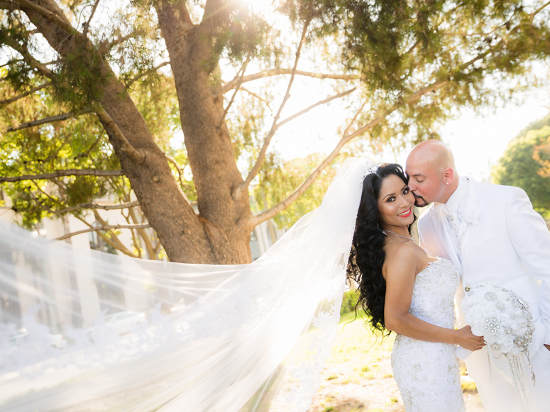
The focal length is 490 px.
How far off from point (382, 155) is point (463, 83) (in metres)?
1.78

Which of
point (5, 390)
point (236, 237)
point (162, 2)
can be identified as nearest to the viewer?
point (5, 390)

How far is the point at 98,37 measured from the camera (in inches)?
160

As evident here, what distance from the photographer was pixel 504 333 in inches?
97.0

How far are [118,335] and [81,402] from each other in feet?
1.29

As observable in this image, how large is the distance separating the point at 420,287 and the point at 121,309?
68.2 inches

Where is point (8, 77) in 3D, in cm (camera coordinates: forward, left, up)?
(414, 227, 109)

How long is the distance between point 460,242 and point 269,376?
138 cm

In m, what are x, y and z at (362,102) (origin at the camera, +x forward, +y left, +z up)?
(5.95, -1.05, 1.24)

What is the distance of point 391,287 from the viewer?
8.81 feet

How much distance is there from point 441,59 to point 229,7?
2.39 meters

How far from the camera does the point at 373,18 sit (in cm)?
438

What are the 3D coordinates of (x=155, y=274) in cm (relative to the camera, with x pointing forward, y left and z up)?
(317, 78, -45)

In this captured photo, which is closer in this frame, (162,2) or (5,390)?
(5,390)

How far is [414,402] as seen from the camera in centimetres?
273

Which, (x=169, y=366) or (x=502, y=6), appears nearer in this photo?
(x=169, y=366)

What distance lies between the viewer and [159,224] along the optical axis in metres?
4.72

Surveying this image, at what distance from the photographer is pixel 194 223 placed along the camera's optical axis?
4762mm

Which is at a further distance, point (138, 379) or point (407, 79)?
point (407, 79)

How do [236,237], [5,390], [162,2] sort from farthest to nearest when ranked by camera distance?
[236,237]
[162,2]
[5,390]

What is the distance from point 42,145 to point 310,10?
5040mm

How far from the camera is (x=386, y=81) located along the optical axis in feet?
15.6

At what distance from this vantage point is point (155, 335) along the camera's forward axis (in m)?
2.91
